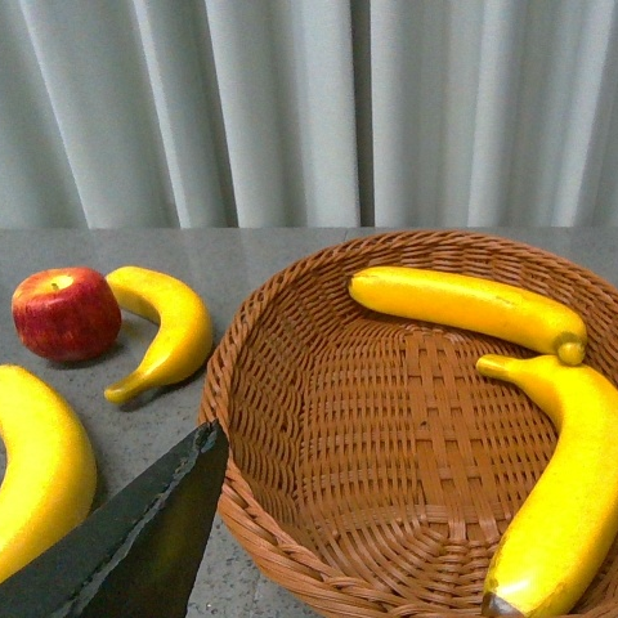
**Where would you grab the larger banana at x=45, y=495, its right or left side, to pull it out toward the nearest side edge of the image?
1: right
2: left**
2

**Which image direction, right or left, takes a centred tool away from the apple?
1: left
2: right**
2

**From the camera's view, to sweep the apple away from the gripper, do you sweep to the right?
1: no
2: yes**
1

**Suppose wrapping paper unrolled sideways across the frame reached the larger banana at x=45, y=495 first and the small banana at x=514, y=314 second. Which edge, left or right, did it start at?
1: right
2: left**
2

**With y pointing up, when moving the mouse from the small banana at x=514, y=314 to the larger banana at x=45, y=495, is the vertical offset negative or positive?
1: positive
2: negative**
2

